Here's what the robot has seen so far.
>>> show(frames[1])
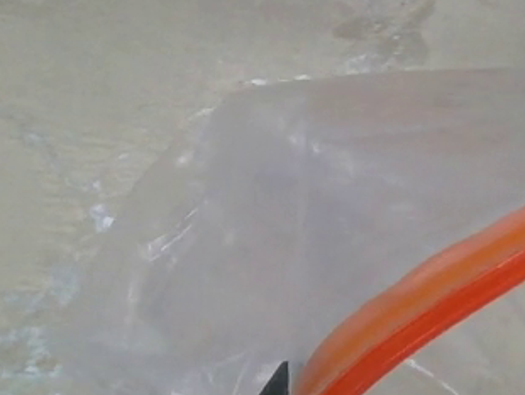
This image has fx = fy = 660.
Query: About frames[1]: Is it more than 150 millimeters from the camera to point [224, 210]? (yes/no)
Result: Yes.
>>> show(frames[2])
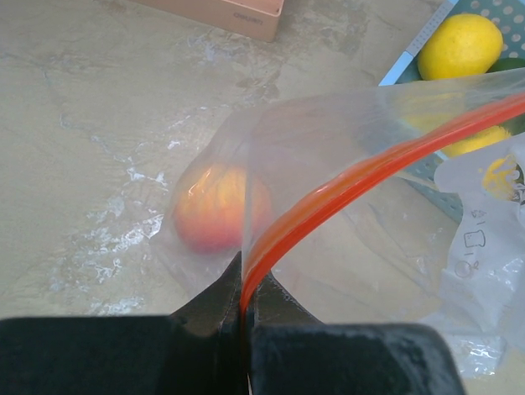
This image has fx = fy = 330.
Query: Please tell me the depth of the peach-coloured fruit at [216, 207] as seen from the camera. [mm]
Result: 321 millimeters.
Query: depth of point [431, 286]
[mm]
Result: 349 millimeters.
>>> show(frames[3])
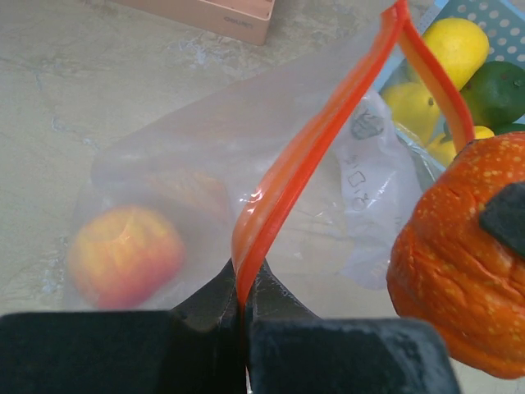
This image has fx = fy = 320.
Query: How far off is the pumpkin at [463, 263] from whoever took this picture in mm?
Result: 80 millimeters.
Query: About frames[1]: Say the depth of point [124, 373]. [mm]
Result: 309 millimeters.
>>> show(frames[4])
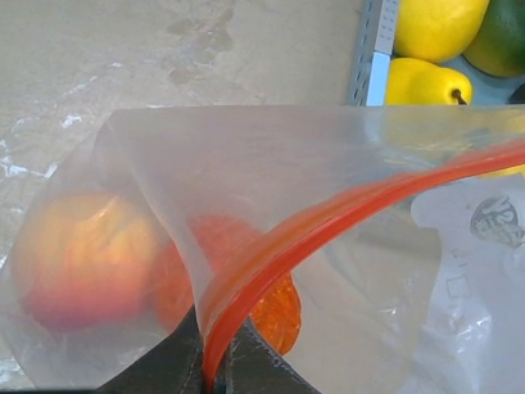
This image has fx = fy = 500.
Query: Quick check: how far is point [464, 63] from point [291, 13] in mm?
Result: 148 millimeters.
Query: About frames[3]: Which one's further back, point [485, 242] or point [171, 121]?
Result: Point [171, 121].
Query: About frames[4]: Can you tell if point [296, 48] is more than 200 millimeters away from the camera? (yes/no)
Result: Yes.
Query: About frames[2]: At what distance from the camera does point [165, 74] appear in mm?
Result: 352 millimeters.
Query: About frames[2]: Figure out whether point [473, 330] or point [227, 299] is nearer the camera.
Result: Point [227, 299].
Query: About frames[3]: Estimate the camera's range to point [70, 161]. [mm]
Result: 314 millimeters.
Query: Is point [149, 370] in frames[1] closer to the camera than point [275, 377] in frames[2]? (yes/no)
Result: No.
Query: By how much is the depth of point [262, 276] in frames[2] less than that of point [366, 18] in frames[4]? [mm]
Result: 297 millimeters.
